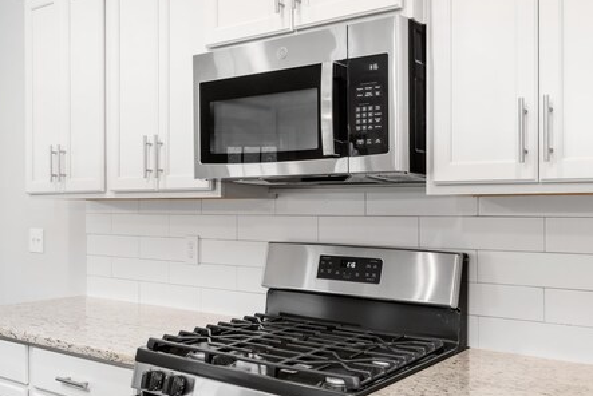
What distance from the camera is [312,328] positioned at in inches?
82.1

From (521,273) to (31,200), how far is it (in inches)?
102

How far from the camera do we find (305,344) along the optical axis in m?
1.82

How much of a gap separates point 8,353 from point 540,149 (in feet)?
6.36

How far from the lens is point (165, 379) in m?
1.73

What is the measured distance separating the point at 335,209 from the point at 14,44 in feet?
7.27

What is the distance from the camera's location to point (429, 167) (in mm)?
1723

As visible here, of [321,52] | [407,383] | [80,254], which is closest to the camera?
[407,383]

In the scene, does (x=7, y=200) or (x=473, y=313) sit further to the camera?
(x=7, y=200)

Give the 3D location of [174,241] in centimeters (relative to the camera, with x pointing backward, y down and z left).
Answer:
(-275, 18, 51)

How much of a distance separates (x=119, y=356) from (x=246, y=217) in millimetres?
775

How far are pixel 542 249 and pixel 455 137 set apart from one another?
0.44 metres

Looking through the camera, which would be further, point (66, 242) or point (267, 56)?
point (66, 242)

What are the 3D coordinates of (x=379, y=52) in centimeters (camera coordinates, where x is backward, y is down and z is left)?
(-173, -39, -22)

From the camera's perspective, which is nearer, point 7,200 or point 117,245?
point 117,245

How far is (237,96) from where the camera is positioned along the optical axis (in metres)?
2.03

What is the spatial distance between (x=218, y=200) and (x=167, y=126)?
0.37 m

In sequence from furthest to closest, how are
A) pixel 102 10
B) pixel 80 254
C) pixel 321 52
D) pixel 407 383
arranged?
1. pixel 80 254
2. pixel 102 10
3. pixel 321 52
4. pixel 407 383

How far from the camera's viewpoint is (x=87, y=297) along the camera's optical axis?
305 centimetres

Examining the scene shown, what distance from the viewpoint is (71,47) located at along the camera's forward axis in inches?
107

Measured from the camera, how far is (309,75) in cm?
185

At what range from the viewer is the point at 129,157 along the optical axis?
249 cm

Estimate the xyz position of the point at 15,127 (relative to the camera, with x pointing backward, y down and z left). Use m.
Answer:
(-3.48, -0.37, 1.47)
